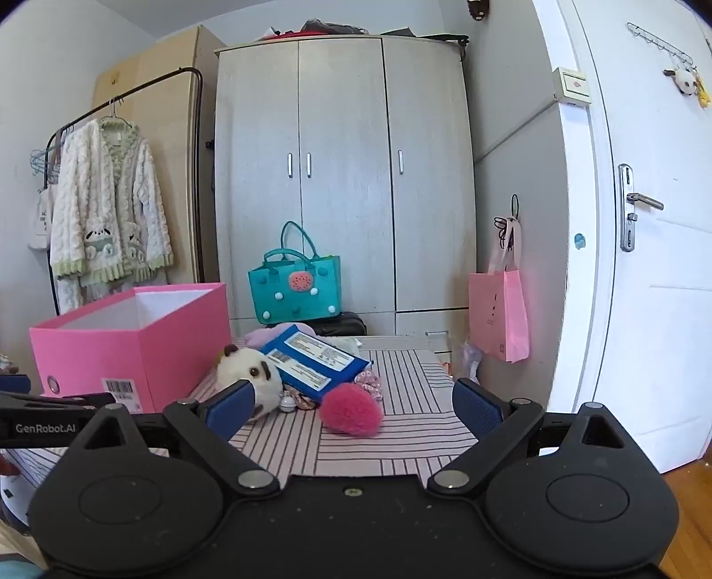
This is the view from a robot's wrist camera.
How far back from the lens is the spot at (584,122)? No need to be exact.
0.55 metres

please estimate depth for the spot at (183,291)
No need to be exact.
0.54 metres

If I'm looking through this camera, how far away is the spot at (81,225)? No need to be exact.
0.82 metres

